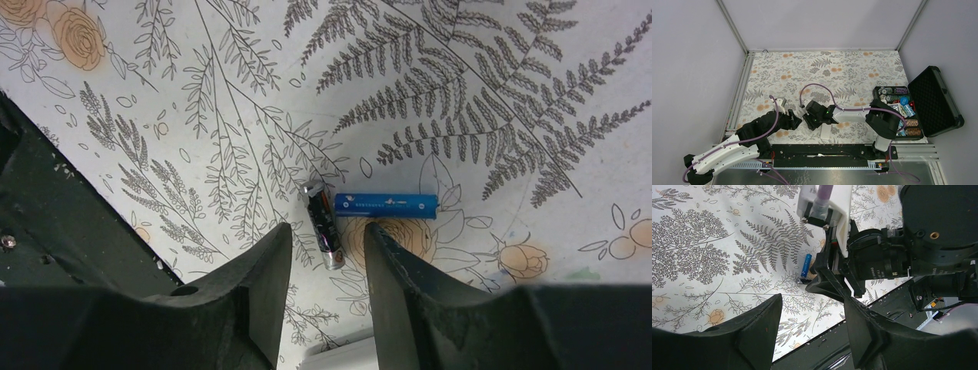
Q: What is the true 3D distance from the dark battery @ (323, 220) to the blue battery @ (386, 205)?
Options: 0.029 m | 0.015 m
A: 0.029 m
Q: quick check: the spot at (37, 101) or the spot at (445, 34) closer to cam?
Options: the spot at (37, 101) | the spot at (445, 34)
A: the spot at (445, 34)
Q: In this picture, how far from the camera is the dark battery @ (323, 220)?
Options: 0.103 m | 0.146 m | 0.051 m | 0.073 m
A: 0.146 m
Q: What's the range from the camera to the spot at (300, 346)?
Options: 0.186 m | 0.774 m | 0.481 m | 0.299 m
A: 0.186 m
